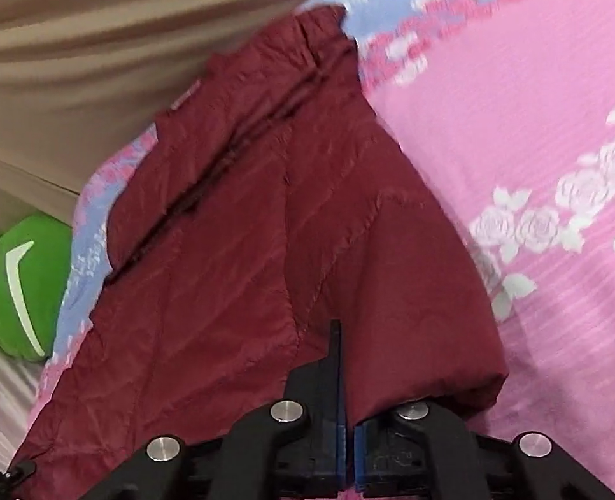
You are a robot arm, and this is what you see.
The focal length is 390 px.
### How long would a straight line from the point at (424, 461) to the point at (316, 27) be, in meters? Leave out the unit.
0.468

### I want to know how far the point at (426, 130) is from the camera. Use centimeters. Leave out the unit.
25.5

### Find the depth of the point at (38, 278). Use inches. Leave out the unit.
31.3

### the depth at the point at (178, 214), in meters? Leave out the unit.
0.480

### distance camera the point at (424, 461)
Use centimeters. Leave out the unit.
6.6

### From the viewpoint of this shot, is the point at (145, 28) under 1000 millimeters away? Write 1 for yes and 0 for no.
1

